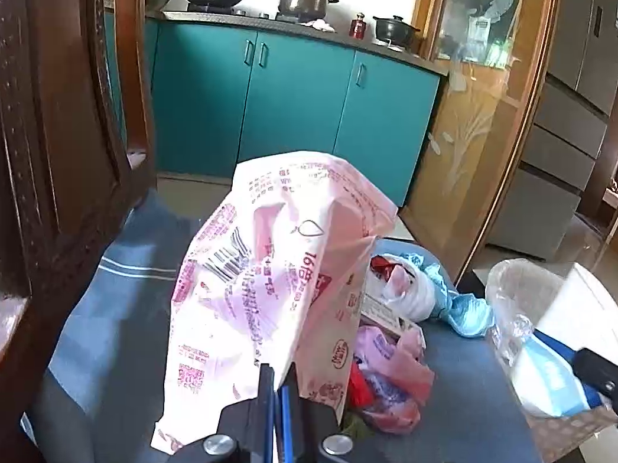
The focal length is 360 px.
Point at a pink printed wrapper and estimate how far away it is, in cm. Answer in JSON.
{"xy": [266, 282], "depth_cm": 11.1}
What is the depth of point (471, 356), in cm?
32.5
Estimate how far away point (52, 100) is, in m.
0.183
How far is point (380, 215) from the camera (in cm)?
13.6
